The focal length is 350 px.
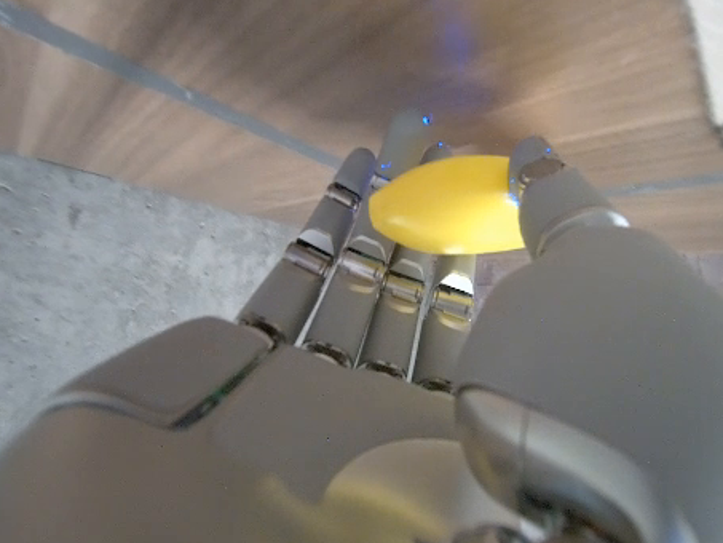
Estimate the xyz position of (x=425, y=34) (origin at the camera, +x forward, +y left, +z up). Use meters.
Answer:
(0.119, -0.022, 0.073)

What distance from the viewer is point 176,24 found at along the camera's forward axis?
0.139 meters

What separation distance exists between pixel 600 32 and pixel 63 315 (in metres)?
0.426

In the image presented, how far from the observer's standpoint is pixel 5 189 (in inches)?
12.82

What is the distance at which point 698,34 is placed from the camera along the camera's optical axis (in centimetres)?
9.3

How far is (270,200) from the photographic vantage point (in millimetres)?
366

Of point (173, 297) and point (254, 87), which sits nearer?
point (254, 87)

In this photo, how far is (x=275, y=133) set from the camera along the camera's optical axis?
0.704 feet

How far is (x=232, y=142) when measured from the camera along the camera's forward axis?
0.784 feet

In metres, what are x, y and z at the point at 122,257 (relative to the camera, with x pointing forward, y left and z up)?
(0.375, 0.221, 0.011)

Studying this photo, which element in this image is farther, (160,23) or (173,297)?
(173,297)

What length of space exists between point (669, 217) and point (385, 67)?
0.265m

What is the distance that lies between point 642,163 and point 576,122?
2.46 inches

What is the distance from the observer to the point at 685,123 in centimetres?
13.7

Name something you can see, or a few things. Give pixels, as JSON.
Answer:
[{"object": "banana", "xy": [449, 202]}]

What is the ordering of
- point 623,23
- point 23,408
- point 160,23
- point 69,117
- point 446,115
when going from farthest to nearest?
1. point 23,408
2. point 69,117
3. point 446,115
4. point 160,23
5. point 623,23

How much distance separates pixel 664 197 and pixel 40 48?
1.122ft

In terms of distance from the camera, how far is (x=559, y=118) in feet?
0.495
